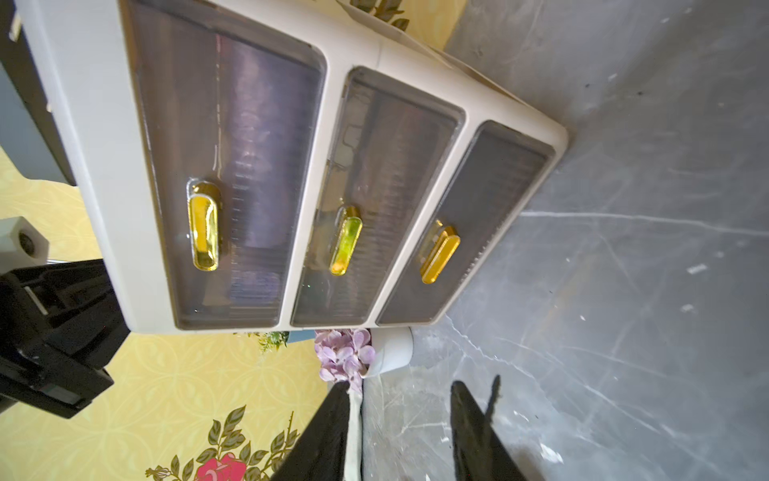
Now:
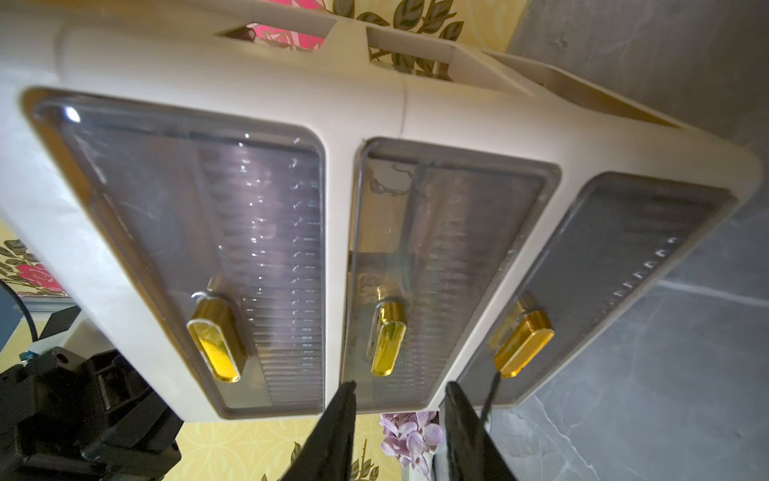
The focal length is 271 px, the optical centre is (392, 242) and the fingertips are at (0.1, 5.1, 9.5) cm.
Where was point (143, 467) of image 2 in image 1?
[76, 382]
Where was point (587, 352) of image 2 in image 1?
[480, 271]
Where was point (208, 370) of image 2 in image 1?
[187, 257]
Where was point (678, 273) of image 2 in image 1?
[531, 206]
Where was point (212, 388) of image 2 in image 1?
[177, 289]
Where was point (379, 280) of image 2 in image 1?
[341, 192]
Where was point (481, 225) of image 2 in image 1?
[417, 149]
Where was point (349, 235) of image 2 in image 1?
[331, 142]
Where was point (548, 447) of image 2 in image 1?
[453, 348]
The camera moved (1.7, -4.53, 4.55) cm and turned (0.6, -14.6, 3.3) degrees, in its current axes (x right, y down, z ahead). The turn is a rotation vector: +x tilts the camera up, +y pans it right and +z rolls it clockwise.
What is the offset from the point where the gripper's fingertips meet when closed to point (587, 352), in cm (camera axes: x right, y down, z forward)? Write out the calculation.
Match in image 1: (480, 271)
Lens distortion: small
Without the rotation = (480, 271) rotated by (-0.6, 14.6, -3.3) degrees = (567, 270)
Disparity in y = 270 - 352 = -82 px
Pixels from centre = 270 - 242 = 28 px
Depth = (focal length × move down - pixels from centre × move ahead) / disparity = (271 × (-4.53) - 28 × 4.55) / (-82) = (-1227.63 - 127.4) / (-82) = -1355.03 / (-82) = 16.5 cm
Right of the camera ≈ 11.8 cm
Down from the camera ≈ 6.3 cm
From the fingertips = (right, down, depth) - fingertips = (11.8, 6.3, 16.5) - (0.1, 5.1, 9.5) = (11.7, 1.2, 7.0) cm
Would closing now pinch that exact spot? no
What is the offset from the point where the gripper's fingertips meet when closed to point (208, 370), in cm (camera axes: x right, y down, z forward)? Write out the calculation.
Match in image 1: (187, 257)
Lens distortion: small
Without the rotation = (187, 257) rotated by (-0.6, 14.6, -3.3) degrees = (281, 266)
Disparity in y = 266 - 370 = -104 px
Pixels from centre = 266 - 242 = 24 px
Depth = (focal length × move down - pixels from centre × move ahead) / disparity = (271 × (-4.53) - 24 × 4.55) / (-104) = (-1227.63 - 109.2) / (-104) = -1336.83 / (-104) = 12.9 cm
Right of the camera ≈ -8.8 cm
Down from the camera ≈ 5.7 cm
From the fingertips = (right, down, depth) - fingertips = (-8.8, 5.7, 12.9) - (0.1, 5.1, 9.5) = (-8.9, 0.6, 3.4) cm
Would closing now pinch that exact spot? no
